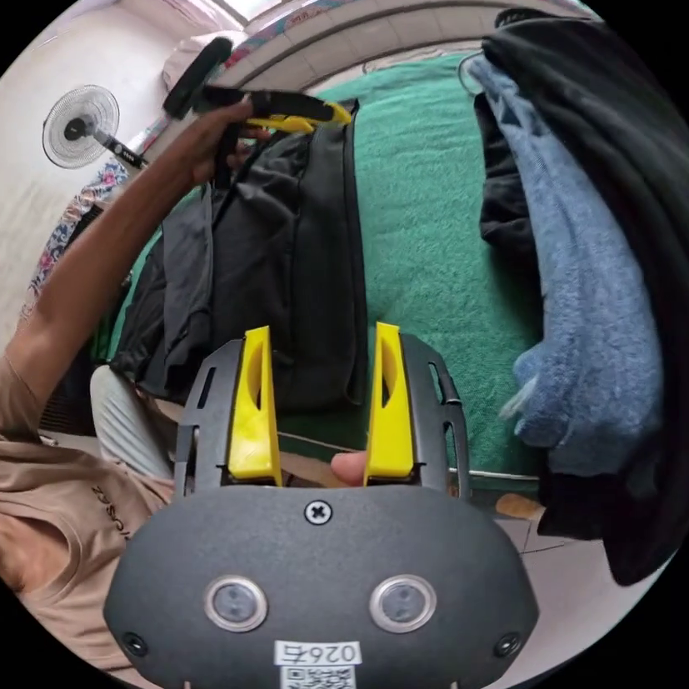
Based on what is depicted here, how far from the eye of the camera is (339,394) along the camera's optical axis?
0.694 ft

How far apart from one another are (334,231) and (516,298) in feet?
0.677

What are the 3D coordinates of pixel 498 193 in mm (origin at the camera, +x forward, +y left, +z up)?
(176, -157, 147)

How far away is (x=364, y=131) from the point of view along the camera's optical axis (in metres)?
0.315

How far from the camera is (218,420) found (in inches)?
2.71

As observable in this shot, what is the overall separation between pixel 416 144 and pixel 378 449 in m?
0.390

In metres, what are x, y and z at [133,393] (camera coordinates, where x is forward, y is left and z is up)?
(0.528, 0.642, -0.160)

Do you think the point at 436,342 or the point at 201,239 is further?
the point at 201,239

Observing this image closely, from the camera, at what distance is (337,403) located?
0.213 meters

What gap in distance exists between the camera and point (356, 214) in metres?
0.260

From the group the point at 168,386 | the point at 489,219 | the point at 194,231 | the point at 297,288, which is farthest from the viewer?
the point at 194,231

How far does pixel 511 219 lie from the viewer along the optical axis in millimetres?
169

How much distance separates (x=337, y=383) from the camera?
21.5cm

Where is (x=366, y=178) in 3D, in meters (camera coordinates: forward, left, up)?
(0.280, -0.034, 0.231)

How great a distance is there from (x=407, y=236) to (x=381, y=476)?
0.779ft

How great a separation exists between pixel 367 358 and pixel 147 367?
51.9 centimetres

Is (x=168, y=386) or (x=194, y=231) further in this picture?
(x=194, y=231)

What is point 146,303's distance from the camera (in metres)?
0.521

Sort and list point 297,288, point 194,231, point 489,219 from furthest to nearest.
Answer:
point 194,231 → point 297,288 → point 489,219

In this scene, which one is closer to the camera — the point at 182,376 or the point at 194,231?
the point at 182,376

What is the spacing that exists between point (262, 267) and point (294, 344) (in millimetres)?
138

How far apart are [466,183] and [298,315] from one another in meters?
0.252

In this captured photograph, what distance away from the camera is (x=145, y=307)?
51.4 cm
